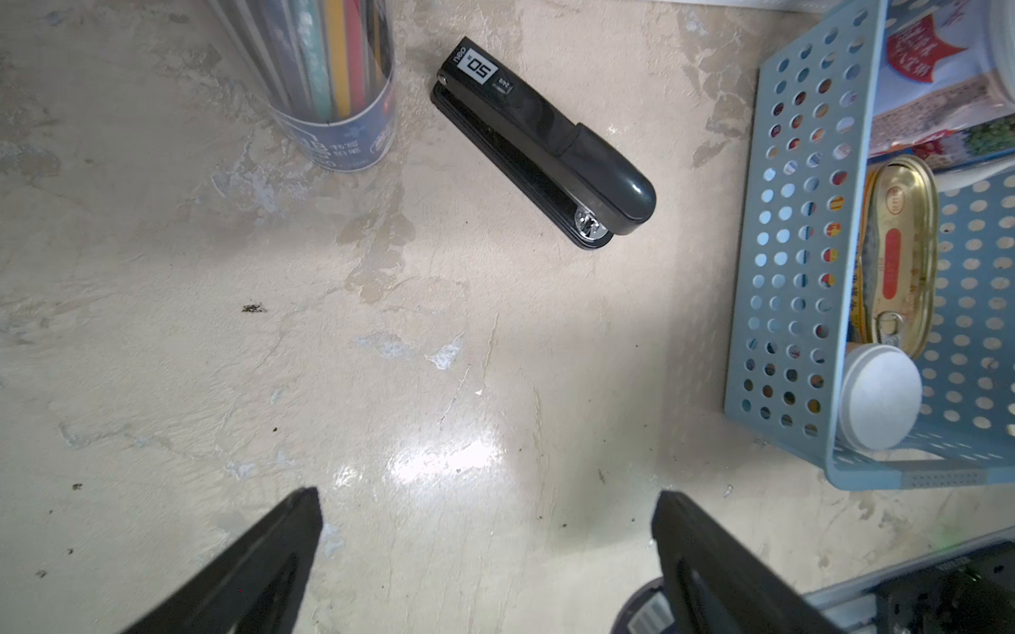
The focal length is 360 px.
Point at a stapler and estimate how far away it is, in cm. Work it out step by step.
Pixel: (569, 170)
Edge pixels: (450, 55), (631, 231)
Size in the image = sqrt((631 - 450)**2 + (231 - 55)**2) = 252 px
Actual size ~ 14.0 cm
Distance from the camera = focal length * actual size / size in the image = 360 * 14.0 / 252 = 20.0 cm
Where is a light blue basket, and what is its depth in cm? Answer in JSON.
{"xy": [819, 80], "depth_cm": 23.3}
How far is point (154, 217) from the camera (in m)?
0.203
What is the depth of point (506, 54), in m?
0.240
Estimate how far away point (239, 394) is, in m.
0.217
